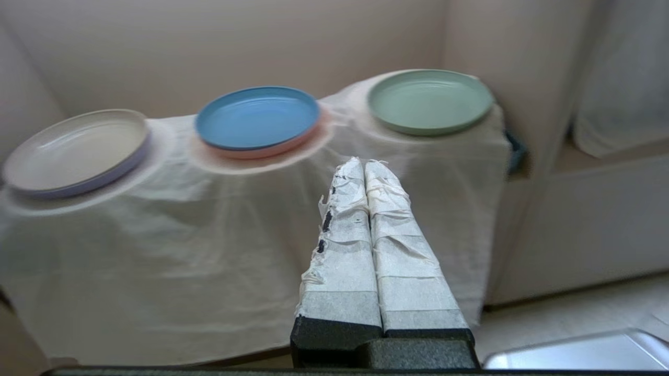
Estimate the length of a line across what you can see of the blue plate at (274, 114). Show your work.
Actual span ≈ 19.3 cm
Endpoints: (196, 130), (318, 106)
Span in the image = sqrt((318 - 196)^2 + (130 - 106)^2) = 124 px
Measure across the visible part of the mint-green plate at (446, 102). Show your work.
Actual span ≈ 19.6 cm
Endpoints: (368, 102), (493, 102)
Span in the image = 493 - 368 = 125 px
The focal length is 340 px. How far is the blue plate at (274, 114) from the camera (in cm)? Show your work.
Distance = focal length * actual span / span in the image = 340 * 19.3 / 124 = 52.9 cm
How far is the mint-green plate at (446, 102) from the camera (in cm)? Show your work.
Distance = focal length * actual span / span in the image = 340 * 19.6 / 125 = 53.3 cm
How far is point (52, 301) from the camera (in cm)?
44.7
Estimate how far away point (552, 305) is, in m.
0.778
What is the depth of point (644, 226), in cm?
65.3
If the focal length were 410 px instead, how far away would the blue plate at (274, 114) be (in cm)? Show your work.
Distance = focal length * actual span / span in the image = 410 * 19.3 / 124 = 63.8 cm
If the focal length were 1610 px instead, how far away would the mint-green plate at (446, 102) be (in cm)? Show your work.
Distance = focal length * actual span / span in the image = 1610 * 19.6 / 125 = 252.4 cm
